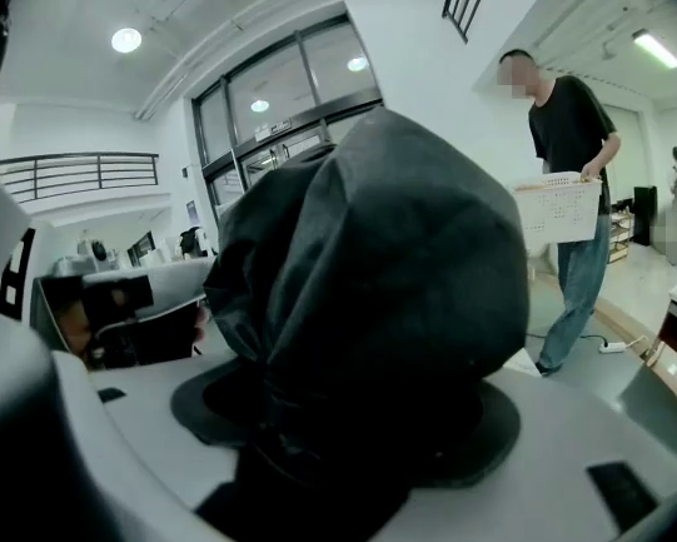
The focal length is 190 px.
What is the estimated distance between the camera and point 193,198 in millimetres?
3015

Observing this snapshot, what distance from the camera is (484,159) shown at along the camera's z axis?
5.695 ft

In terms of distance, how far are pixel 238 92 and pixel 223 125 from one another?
703 mm

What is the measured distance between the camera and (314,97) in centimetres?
216.9

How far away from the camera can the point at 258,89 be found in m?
2.295

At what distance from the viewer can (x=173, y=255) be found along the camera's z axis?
3162 millimetres

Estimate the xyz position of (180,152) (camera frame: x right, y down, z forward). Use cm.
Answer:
(-317.4, -229.6, 271.2)

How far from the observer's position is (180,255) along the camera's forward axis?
3.024m

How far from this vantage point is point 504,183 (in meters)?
1.758

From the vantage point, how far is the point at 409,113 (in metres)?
1.792

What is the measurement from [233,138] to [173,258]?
262.8 centimetres

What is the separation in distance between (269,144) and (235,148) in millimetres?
694

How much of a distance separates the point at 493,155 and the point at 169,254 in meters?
5.780

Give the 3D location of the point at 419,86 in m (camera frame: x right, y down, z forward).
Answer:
(0.999, -2.254, 1.606)

